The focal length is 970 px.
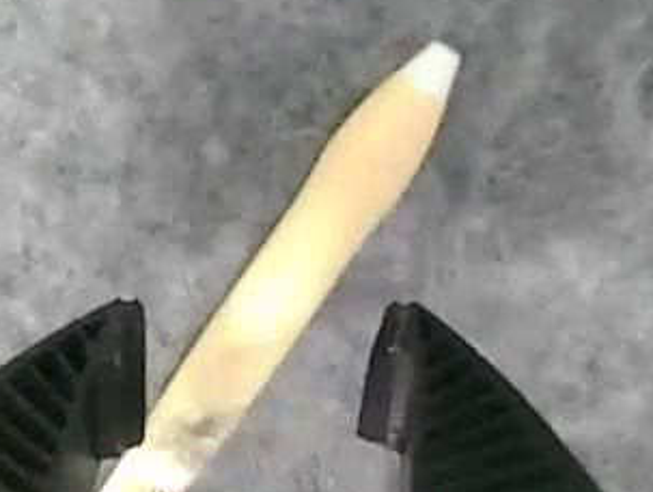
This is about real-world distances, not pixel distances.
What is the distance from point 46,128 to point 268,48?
3.1cm

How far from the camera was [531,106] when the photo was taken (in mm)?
128

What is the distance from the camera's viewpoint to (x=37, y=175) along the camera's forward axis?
0.417ft

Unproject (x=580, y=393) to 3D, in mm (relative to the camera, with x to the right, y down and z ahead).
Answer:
(37, 21, 149)

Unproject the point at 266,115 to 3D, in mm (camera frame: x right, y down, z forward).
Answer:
(-8, -17, 126)

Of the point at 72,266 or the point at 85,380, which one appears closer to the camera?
the point at 85,380

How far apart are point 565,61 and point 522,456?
5.1cm

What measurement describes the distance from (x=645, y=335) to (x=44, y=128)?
0.089 metres

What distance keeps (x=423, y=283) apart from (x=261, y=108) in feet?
0.113

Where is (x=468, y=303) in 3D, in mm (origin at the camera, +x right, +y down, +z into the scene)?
(20, 8, 140)

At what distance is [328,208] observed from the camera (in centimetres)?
13.0

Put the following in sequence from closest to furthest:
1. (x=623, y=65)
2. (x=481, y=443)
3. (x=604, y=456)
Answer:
(x=481, y=443) < (x=623, y=65) < (x=604, y=456)

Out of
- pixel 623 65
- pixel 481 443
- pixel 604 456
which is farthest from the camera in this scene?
pixel 604 456

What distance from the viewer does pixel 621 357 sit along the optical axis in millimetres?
146

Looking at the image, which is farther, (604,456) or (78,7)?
(604,456)

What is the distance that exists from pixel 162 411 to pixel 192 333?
14 mm

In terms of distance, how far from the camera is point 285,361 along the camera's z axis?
0.468ft

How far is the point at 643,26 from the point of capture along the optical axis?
12.5cm

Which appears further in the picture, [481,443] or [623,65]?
[623,65]

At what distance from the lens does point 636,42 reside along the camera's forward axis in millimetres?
125

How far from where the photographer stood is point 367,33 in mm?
122

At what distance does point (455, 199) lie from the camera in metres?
0.133
